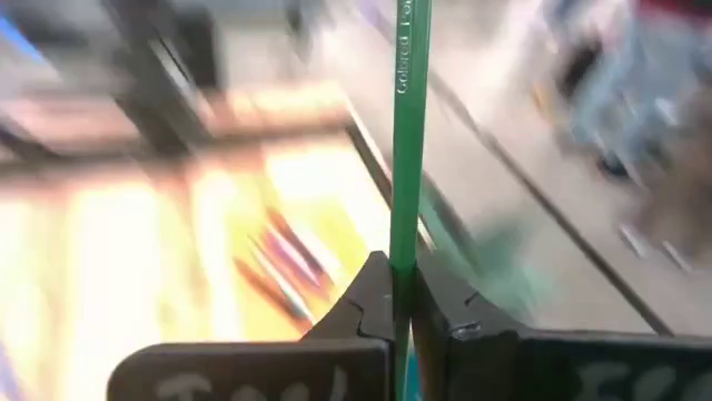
What's farther from the viewpoint: the green pencil located at (406, 133) or the spot at pixel (149, 273)? The spot at pixel (149, 273)
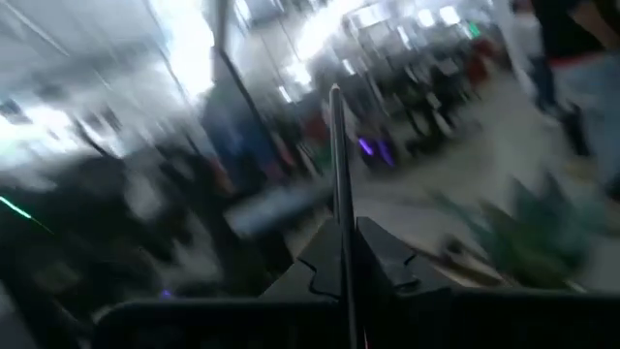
What's farther from the viewpoint: the spot at pixel (136, 95) or the spot at pixel (570, 263)? The spot at pixel (136, 95)
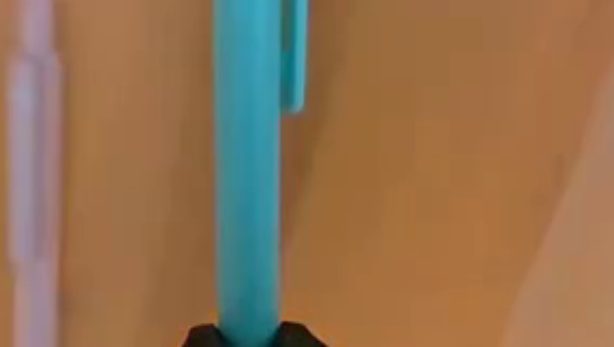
What's farther from the viewpoint: the spot at pixel (129, 262) or the turquoise pen located at (244, 82)? The spot at pixel (129, 262)
